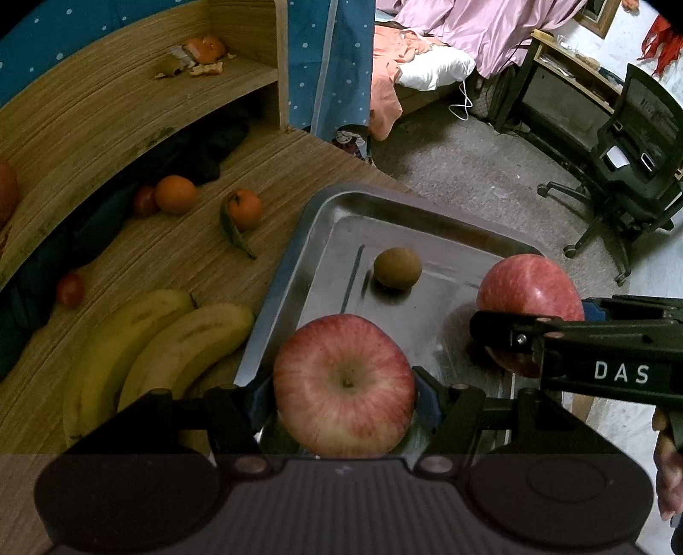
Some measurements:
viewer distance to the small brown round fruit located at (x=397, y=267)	18.6 centimetres.
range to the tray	22.3 centimetres.
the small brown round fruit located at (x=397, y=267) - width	2.9 centimetres.
